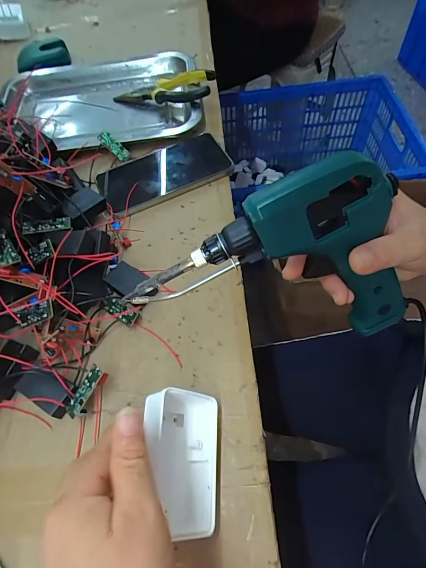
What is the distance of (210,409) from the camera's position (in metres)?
0.264

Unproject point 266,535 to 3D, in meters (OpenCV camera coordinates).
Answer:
(0.038, 0.178, 0.233)

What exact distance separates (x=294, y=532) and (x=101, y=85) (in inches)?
27.57

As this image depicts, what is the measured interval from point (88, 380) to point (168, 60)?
51.6 cm

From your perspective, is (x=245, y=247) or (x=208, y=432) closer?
(x=245, y=247)

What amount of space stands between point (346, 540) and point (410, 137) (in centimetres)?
109.9

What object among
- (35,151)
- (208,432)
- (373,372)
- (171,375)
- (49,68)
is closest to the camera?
(208,432)

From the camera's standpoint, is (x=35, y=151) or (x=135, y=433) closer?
(x=135, y=433)

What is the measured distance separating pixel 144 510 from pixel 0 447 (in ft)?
0.600

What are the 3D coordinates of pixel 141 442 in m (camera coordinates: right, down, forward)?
(-0.041, 0.092, 0.190)

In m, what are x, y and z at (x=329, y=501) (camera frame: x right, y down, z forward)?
(0.141, 0.263, 0.398)

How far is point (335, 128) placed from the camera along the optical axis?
129.0 centimetres

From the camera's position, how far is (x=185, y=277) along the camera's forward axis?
13.63 inches

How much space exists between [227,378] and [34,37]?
77.2cm

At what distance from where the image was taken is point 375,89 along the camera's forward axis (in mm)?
1130

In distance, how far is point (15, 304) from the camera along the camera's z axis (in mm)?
302

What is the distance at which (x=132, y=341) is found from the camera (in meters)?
0.316

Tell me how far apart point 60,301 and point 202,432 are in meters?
0.161

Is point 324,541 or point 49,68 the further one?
point 49,68

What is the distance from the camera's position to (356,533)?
380mm

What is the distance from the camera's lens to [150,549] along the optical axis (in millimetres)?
155

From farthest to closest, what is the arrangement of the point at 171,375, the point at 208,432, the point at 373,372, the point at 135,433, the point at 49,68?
the point at 49,68
the point at 373,372
the point at 171,375
the point at 208,432
the point at 135,433

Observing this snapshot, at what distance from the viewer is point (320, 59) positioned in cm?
115.8
